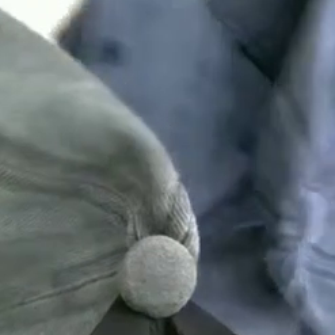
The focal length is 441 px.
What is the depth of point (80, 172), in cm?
11.6
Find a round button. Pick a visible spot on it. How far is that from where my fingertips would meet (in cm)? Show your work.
Where the fingertips would meet: pixel (147, 300), depth: about 11.0 cm
Round button: pixel (158, 274), depth: about 9.1 cm
Ahead = object depth - fingertip depth = 9.1 - 11.0 = -1.9 cm
Right of the fingertips: about 0.1 cm
Down from the fingertips: about -0.9 cm
Total distance = sqrt(ahead^2 + right^2 + down^2) = sqrt((-1.9)^2 + 0.1^2 + (-0.9)^2) = 2.1 cm
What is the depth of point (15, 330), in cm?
12.5
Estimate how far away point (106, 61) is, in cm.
13.9
